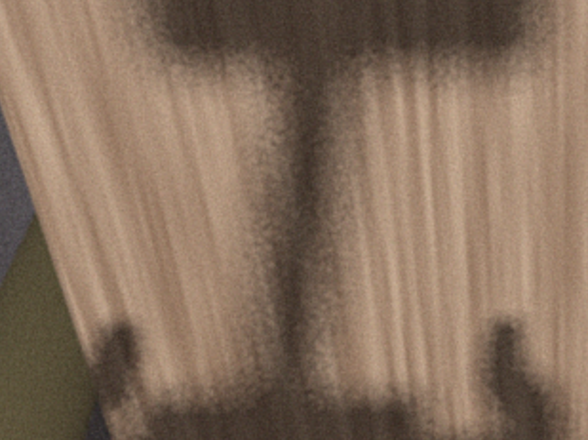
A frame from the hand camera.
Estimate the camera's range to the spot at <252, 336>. 24.7 cm.
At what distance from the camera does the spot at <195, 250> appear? 23.5 cm.
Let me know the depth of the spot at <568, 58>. 20.7 cm.
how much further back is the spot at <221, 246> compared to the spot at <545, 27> 3.1 cm.
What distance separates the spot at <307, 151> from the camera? 22.1 cm.
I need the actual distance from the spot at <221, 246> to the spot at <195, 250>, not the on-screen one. 0.6 cm.
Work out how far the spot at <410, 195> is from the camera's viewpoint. 22.5 cm.
